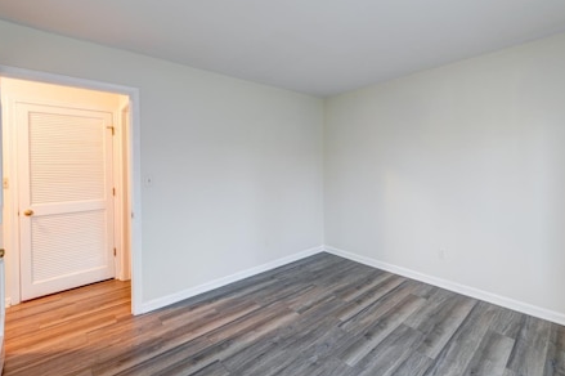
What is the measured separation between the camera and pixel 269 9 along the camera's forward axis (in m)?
1.87

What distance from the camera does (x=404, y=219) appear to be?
10.8ft

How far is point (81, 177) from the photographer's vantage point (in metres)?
3.57

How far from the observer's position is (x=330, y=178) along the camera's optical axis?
4270 millimetres

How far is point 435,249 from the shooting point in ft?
9.91

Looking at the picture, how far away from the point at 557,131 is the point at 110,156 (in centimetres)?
469

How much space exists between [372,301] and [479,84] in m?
2.42

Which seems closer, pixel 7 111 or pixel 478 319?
pixel 478 319

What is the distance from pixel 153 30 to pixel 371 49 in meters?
1.82

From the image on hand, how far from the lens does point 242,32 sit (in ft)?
7.28

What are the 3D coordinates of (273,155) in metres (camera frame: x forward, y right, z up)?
(3.78, -0.07, 0.46)

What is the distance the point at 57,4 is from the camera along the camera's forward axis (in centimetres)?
195

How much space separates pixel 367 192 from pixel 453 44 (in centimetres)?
202

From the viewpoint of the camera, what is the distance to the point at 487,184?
8.32ft

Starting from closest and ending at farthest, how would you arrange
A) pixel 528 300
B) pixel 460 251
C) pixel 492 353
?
pixel 492 353 < pixel 528 300 < pixel 460 251

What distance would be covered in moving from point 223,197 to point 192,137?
76 centimetres

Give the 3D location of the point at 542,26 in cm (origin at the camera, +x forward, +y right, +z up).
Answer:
(186, 204, 126)

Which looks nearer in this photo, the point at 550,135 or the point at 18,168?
the point at 550,135

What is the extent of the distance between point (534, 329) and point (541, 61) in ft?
7.42

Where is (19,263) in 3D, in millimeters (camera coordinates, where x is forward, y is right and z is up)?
(3291, -2588, -725)

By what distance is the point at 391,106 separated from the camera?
3322mm

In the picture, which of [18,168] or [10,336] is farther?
[18,168]

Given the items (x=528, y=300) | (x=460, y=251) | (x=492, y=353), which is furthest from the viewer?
(x=460, y=251)
